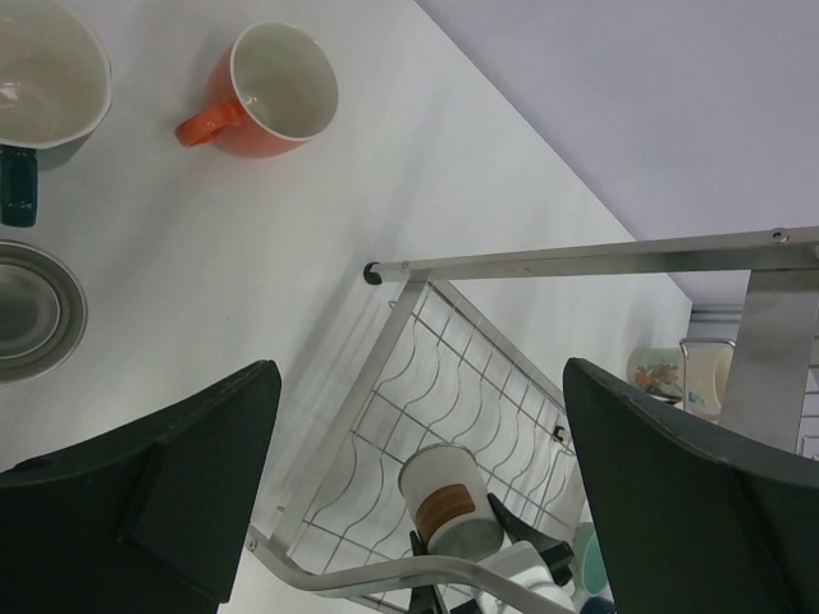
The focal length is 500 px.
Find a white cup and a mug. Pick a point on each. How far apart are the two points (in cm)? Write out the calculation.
White cup: at (442, 486), depth ≈ 41.5 cm
Mug: at (271, 92), depth ≈ 40.9 cm
Offset in the image plane ≈ 35.5 cm
Depth offset = 41.5 - 40.9 = 0.6 cm
Straight-line distance = √(offset in the image plane² + depth offset²) = √(35.5² + 0.6²) = 35.5 cm
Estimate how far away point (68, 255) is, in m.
0.348
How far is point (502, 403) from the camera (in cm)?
56.7
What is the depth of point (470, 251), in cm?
60.0
